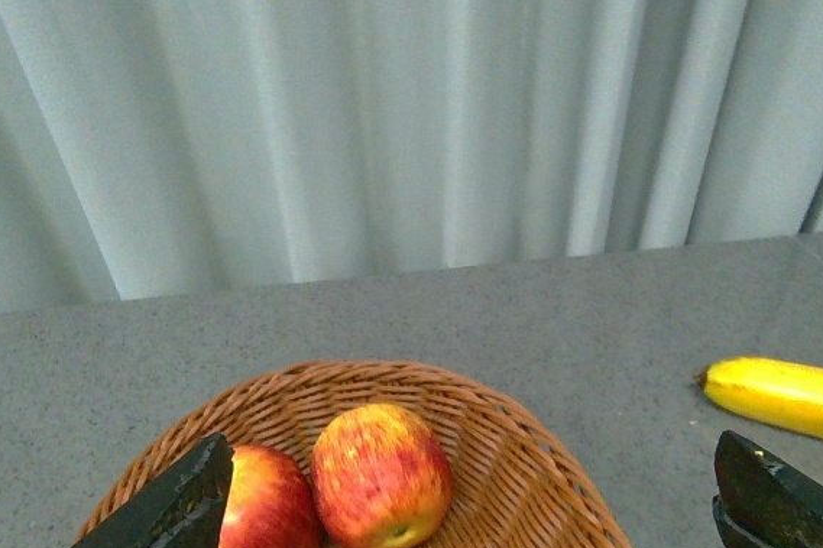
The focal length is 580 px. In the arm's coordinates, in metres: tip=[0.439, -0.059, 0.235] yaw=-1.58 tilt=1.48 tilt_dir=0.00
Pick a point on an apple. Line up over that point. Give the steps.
Apple: at (379, 464)
Where the gripper would land: below the picture
Offset right in the picture ~ -0.027 m
Offset up in the picture ~ 0.107 m
Picture right, in the arm's axes = (cos(yaw), sin(yaw)) = (cos(-1.58), sin(-1.58)) = (-0.009, -1.000)
Picture up, in the arm's axes = (-sin(yaw), cos(yaw)) = (1.000, -0.009)
Move = offset right * picture right + offset up * picture up = -0.027 * (-0.009, -1.000) + 0.107 * (1.000, -0.009) = (0.107, 0.026) m
Goal = tip + move = (0.439, -0.059) + (0.107, 0.026) = (0.546, -0.033) m
Distance to move = sqrt(0.107**2 + 0.026**2) = 0.110 m
Lined up before moving (within 0.02 m)? 0.110 >= 0.02, so no
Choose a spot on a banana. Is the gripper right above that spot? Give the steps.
Banana: at (817, 402)
Where the gripper would land: below the picture
Offset right in the picture ~ 0.235 m
Offset up in the picture ~ 0.187 m
Picture right, in the arm's axes = (cos(yaw), sin(yaw)) = (cos(-1.58), sin(-1.58)) = (-0.009, -1.000)
Picture up, in the arm's axes = (-sin(yaw), cos(yaw)) = (1.000, -0.009)
Move = offset right * picture right + offset up * picture up = 0.235 * (-0.009, -1.000) + 0.187 * (1.000, -0.009) = (0.185, -0.237) m
Goal = tip + move = (0.439, -0.059) + (0.185, -0.237) = (0.624, -0.296) m
Distance to move = sqrt(0.185**2 + (-0.237)**2) = 0.301 m
Lined up (within 0.02 m)? 0.301 >= 0.02, so no
